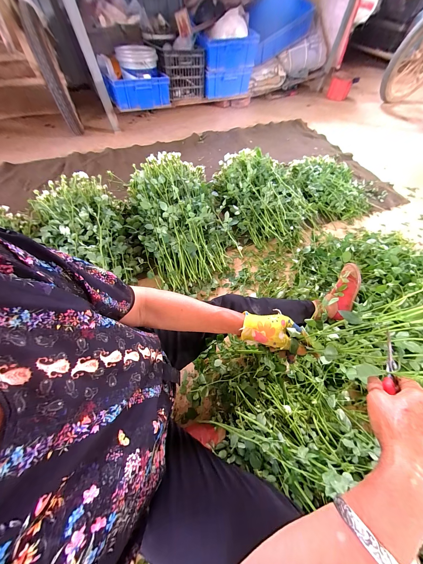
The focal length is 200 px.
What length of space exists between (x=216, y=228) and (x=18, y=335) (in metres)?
0.832

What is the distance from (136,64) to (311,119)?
1.510m

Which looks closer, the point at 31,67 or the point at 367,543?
the point at 367,543

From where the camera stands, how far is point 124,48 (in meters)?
1.220

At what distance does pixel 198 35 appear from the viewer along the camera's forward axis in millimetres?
1302

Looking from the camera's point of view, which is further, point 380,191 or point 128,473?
point 380,191

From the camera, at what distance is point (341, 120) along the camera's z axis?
5.820 ft

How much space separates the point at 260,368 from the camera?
0.645 meters

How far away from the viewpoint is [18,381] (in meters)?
0.154

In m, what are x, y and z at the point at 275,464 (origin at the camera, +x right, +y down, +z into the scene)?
(0.167, 0.477, 0.515)

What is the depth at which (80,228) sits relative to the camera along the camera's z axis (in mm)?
732

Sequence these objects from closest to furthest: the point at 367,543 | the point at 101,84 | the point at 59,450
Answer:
the point at 59,450
the point at 367,543
the point at 101,84

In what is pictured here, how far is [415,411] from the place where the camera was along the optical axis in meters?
0.226

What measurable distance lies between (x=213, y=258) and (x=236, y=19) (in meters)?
1.686

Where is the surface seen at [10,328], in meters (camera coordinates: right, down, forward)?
(-0.165, 0.038, 0.161)

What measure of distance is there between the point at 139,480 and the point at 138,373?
0.334 ft

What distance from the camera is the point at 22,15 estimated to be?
1056mm

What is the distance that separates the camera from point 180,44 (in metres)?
1.339

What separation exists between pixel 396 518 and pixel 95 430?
28.3 cm

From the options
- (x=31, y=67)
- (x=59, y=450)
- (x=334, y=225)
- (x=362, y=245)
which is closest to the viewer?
(x=59, y=450)

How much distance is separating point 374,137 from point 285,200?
130.1 centimetres

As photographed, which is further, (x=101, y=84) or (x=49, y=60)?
(x=101, y=84)

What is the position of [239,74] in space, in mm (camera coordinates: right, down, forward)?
(217, -1637, 1555)
